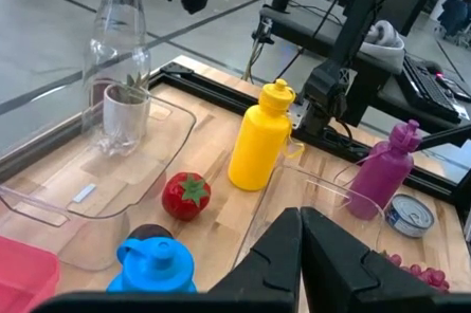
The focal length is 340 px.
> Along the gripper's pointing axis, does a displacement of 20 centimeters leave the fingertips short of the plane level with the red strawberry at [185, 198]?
yes
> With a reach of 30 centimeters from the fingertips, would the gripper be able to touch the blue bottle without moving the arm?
yes
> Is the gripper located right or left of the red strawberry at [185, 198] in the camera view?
right
